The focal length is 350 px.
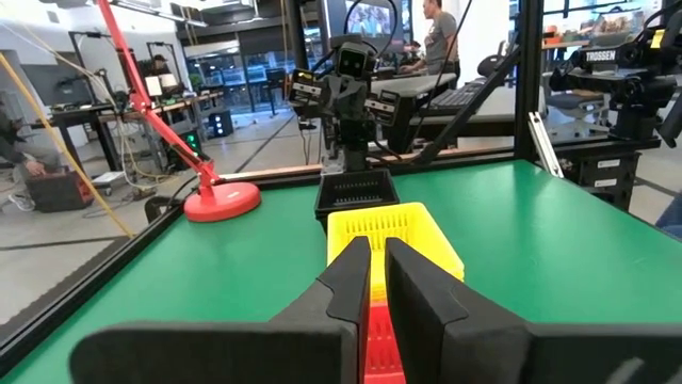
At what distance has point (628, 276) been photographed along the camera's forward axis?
1.188 feet

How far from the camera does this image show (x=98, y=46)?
4583mm

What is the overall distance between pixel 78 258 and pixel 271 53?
364.6cm

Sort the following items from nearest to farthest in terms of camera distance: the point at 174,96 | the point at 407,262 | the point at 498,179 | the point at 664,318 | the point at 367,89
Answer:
the point at 407,262, the point at 664,318, the point at 367,89, the point at 498,179, the point at 174,96

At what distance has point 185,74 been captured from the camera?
4.995m

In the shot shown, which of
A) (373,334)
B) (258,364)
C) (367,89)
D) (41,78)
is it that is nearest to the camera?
(258,364)

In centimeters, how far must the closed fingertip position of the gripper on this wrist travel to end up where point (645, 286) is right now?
38.5

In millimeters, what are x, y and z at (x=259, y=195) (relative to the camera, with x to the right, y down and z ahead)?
(-175, -1, 718)

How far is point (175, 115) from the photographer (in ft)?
16.215

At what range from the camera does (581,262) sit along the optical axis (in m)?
0.393

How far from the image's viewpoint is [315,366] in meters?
0.036

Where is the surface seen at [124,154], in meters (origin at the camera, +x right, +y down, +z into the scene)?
(-2.997, -0.571, 4.675)

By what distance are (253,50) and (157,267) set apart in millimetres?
5092

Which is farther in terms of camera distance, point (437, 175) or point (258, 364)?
point (437, 175)

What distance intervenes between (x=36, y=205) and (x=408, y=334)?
4922 mm

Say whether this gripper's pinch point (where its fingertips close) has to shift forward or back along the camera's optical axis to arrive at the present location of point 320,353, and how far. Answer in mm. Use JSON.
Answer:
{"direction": "back", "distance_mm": 74}

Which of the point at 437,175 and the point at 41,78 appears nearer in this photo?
the point at 437,175

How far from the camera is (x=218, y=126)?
5.263 metres

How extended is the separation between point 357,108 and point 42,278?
2.860 m

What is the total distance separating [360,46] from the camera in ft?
1.898

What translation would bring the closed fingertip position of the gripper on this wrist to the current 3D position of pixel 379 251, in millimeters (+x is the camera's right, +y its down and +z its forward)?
(35, 50, 322)

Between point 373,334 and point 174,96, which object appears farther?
point 174,96

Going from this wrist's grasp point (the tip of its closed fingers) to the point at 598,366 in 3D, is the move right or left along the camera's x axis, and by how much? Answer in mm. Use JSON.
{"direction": "right", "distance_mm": 16}

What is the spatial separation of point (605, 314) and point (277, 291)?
340 mm

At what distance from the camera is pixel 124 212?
3452 millimetres

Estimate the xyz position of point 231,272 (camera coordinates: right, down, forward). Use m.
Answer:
(-0.154, 0.105, 0.474)

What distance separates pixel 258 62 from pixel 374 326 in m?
5.353
